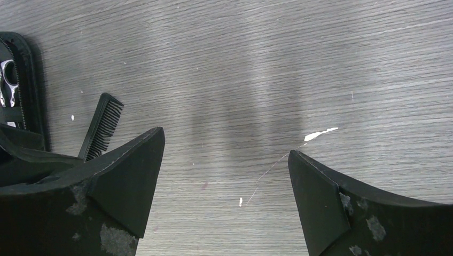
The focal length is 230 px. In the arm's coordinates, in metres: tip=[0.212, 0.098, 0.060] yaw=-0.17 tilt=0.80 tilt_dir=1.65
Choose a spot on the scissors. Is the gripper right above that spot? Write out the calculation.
Scissors: at (7, 74)
Spot straight below the gripper: (238, 141)
Offset right in the picture ≈ -0.229 m
Offset up in the picture ≈ 0.060 m
Picture right, in the arm's axes = (cos(yaw), sin(yaw)) = (cos(-0.17), sin(-0.17)) = (0.986, -0.169)
Picture up, in the arm's axes = (-sin(yaw), cos(yaw)) = (0.169, 0.986)
Move = offset right × picture right + offset up × picture up = -0.229 × (0.986, -0.169) + 0.060 × (0.169, 0.986) = (-0.216, 0.098) m
Goal = tip + move = (0.212, 0.098) + (-0.216, 0.098) = (-0.004, 0.196) m
Length of the move = √((-0.216)² + 0.098²) = 0.237 m
Lined up (within 0.02 m)? 0.237 ≥ 0.02, so no
